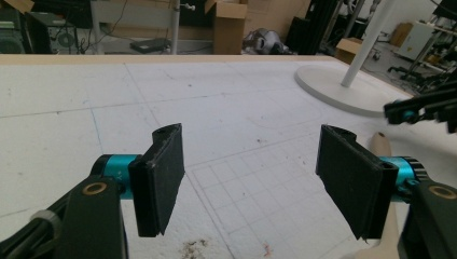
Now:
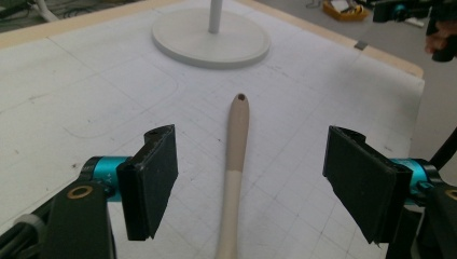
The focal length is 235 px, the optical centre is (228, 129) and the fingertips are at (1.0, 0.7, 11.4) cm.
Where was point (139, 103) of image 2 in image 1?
[295, 117]
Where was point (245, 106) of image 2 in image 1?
[386, 141]
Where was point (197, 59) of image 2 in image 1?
[336, 100]
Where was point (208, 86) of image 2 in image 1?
[346, 122]
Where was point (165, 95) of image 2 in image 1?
[313, 117]
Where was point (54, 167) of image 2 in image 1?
[245, 137]
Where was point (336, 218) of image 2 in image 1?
out of view
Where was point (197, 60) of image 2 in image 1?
[335, 101]
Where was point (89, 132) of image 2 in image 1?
[264, 124]
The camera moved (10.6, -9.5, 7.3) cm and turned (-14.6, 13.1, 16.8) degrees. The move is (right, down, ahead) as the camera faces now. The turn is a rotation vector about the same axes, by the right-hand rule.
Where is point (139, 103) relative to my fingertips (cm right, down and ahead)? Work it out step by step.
In image 1: (295, 117)
Lens distortion: small
Corrected for the turn = (295, 117) rotated by (14.6, -13.1, -16.8) degrees = (227, 45)
Parallax in x = 227 - 139 = 88 px
Pixels from centre = 227 - 228 = -1 px
Depth = (focal length * move right - pixels from centre * move ahead) / parallax = (235 * 10.6 - (-1) * 7.3) / 88 = (2491 - (-7.3)) / 88 = 2498.3 / 88 = 28.4 cm
Right of the camera = (x - centre x) * depth / focal length = (139 - 228) * 28.4 / 235 = -10.8 cm
Down from the camera = (y - centre y) * depth / focal length = (103 - 129) * 28.4 / 235 = -3.1 cm
From the fingertips = (right, down, depth) - fingertips = (-10.8, -3.1, 28.4) - (1.0, 0.7, 11.4) = (-11.8, -3.8, 17.0) cm
Between the fingers? no
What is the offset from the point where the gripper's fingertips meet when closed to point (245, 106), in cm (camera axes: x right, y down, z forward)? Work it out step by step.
In image 1: (386, 141)
Lens distortion: small
Corrected for the turn = (386, 141) rotated by (14.6, -13.1, -16.8) degrees = (311, 47)
Parallax in x = 311 - 245 = 66 px
Pixels from centre = 311 - 228 = 83 px
Depth = (focal length * move right - pixels from centre * move ahead) / parallax = (235 * 10.6 - 83 * 7.3) / 66 = (2491 - 605.9) / 66 = 1885.1 / 66 = 28.6 cm
Right of the camera = (x - centre x) * depth / focal length = (245 - 228) * 28.6 / 235 = 2.1 cm
Down from the camera = (y - centre y) * depth / focal length = (106 - 129) * 28.6 / 235 = -2.8 cm
From the fingertips = (right, down, depth) - fingertips = (2.1, -2.8, 28.6) - (1.0, 0.7, 11.4) = (1.1, -3.5, 17.2) cm
Between the fingers? no
